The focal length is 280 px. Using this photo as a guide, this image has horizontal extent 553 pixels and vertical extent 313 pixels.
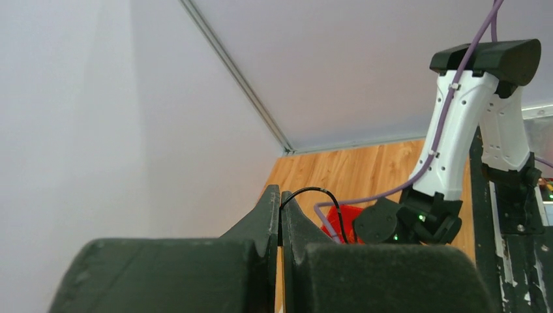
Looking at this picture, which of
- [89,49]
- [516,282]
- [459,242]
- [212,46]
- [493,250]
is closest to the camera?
[516,282]

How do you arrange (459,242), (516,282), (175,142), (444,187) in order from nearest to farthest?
(444,187)
(516,282)
(459,242)
(175,142)

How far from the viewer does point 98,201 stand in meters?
0.663

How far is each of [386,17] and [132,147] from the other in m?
0.756

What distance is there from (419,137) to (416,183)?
2.055 ft

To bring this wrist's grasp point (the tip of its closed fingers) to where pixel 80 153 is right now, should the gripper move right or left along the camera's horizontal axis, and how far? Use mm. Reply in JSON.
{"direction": "left", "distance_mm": 464}

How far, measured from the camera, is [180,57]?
2.898ft

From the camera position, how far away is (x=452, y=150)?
0.385 m

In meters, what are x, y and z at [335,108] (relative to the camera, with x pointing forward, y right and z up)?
(1.026, 0.197, 0.185)

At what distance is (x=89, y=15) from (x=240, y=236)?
849mm

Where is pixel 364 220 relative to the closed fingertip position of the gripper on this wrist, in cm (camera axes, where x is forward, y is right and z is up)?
(23.9, 11.5, -6.5)

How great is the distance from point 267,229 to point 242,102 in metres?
1.038

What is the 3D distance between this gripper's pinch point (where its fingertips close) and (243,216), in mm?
915

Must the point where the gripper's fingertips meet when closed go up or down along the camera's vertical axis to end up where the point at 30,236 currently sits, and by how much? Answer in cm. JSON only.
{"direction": "down", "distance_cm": 13.7}

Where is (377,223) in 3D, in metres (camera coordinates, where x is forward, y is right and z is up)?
(0.373, 0.127, -0.086)

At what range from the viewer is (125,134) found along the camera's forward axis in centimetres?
72.9

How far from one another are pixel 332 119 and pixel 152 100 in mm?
624

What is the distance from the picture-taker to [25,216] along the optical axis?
0.559 meters

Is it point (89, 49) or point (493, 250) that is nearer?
point (493, 250)

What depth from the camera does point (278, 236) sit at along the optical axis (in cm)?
9.0

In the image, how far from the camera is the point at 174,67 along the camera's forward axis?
86.5 centimetres

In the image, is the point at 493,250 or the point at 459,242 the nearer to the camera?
the point at 493,250

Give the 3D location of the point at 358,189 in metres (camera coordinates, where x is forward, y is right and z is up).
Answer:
(0.884, 0.241, -0.094)

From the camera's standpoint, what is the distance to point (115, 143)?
706mm

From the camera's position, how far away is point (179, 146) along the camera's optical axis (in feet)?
2.797

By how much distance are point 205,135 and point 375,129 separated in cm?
60.5
